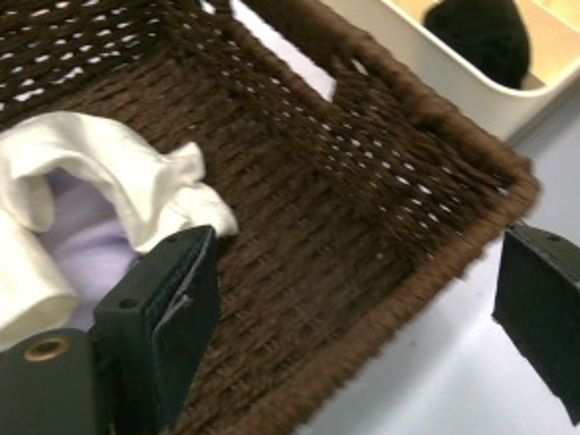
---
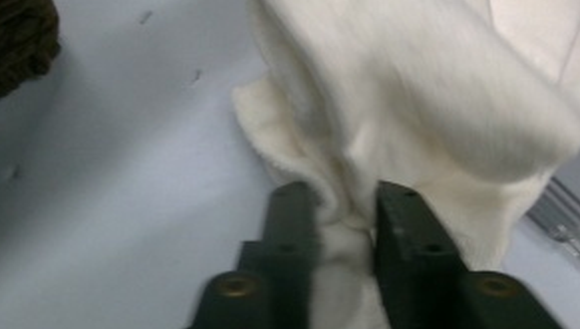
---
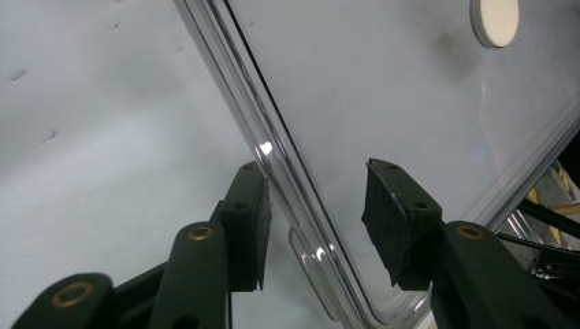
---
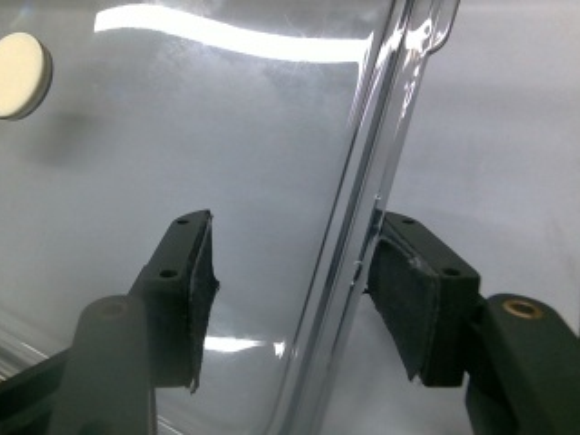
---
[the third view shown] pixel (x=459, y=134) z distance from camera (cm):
17
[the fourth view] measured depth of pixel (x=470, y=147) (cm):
13
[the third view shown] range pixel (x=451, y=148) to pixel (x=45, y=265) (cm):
19
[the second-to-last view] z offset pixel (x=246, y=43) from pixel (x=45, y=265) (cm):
2
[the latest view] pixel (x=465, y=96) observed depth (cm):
14
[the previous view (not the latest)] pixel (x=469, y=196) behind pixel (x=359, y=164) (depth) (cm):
4
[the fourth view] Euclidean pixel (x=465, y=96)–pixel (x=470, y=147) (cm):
2
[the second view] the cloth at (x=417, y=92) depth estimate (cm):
9
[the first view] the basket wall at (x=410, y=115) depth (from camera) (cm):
16
